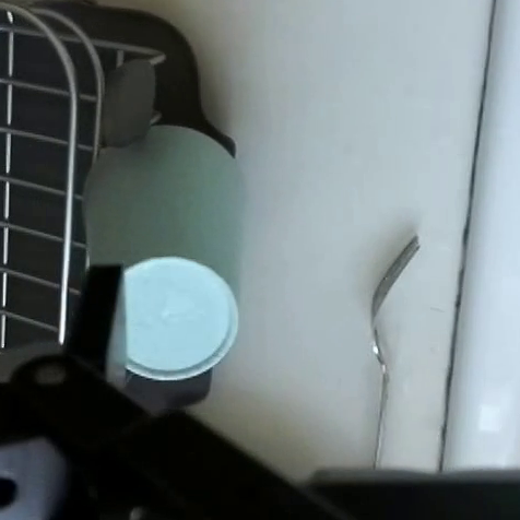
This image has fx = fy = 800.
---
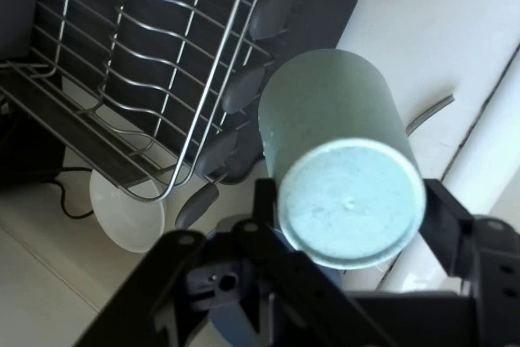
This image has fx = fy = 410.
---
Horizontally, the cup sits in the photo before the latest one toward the left.
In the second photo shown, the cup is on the right.
